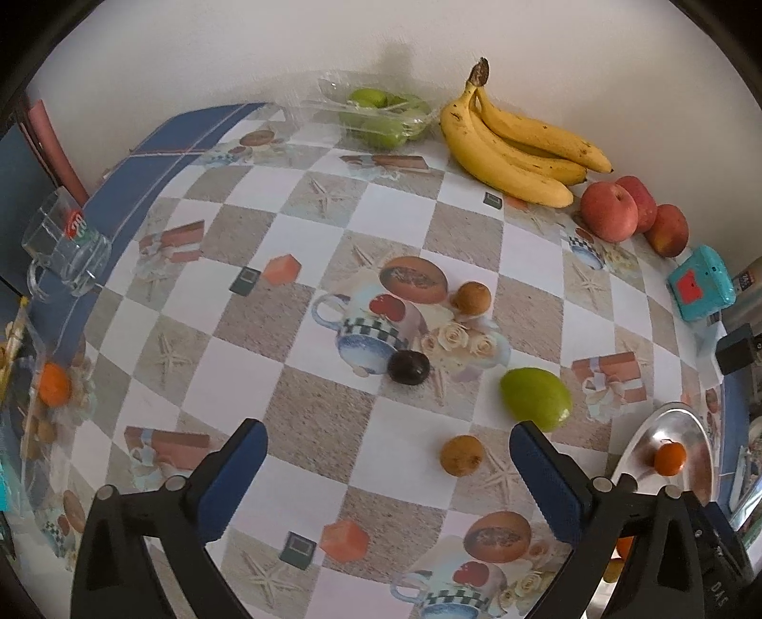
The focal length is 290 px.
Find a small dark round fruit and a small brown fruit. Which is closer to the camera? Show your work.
Small dark round fruit: pixel (408, 366), depth ≈ 17.6 cm
Small brown fruit: pixel (461, 454), depth ≈ 15.6 cm
Compare the depths: 15.6 < 17.6
Closer to the camera: small brown fruit
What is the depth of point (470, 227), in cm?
24.3
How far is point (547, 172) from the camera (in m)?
0.255
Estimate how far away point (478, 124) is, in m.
0.254
